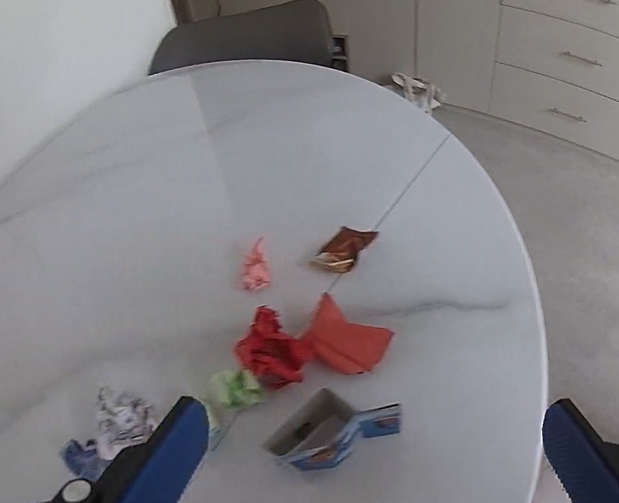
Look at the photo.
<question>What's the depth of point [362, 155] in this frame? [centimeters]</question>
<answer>53.5 cm</answer>
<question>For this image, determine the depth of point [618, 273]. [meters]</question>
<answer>1.182 m</answer>
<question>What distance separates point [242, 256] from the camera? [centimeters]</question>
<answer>44.5 cm</answer>
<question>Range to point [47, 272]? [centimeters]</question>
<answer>49.4 cm</answer>
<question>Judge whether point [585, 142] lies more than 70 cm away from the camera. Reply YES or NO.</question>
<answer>YES</answer>
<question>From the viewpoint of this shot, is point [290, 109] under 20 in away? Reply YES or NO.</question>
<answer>NO</answer>
